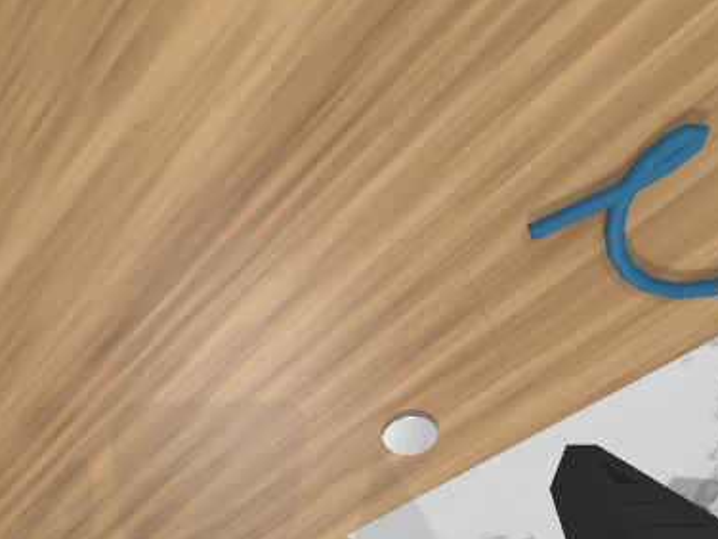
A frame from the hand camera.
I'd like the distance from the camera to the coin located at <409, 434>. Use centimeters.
Estimated at 24.4 centimeters.
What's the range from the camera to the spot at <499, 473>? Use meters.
Looks like 0.262 meters.
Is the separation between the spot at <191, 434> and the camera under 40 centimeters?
yes
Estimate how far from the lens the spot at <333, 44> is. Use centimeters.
Depth: 16.9 centimeters.
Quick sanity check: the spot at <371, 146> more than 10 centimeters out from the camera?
yes
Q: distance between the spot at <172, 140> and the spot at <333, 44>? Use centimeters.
My estimate is 5.1 centimeters.
